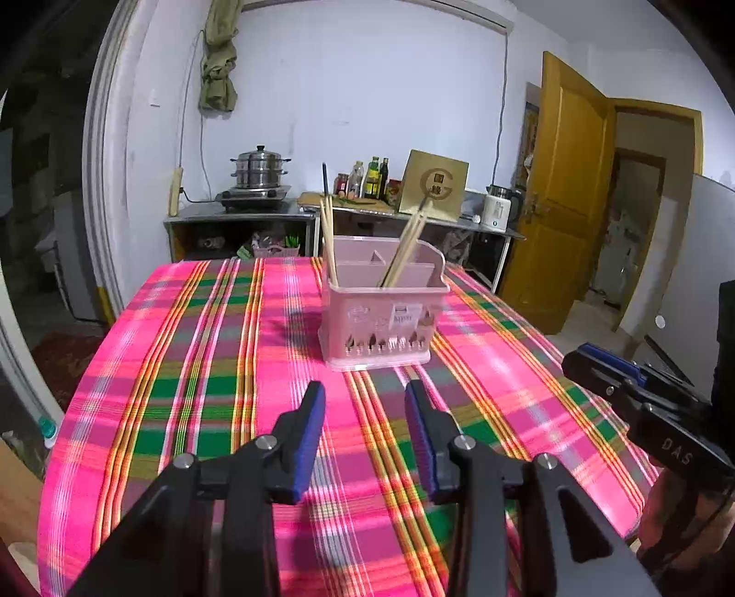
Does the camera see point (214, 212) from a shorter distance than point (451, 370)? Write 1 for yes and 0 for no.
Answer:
0
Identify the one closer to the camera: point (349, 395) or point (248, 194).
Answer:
Looking at point (349, 395) and point (248, 194), the camera sits closer to point (349, 395).
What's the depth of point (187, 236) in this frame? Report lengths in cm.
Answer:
The distance from the camera to point (187, 236) comes out to 120.9 centimetres.
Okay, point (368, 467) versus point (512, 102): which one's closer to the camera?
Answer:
Of point (368, 467) and point (512, 102), the shallower in depth is point (368, 467).
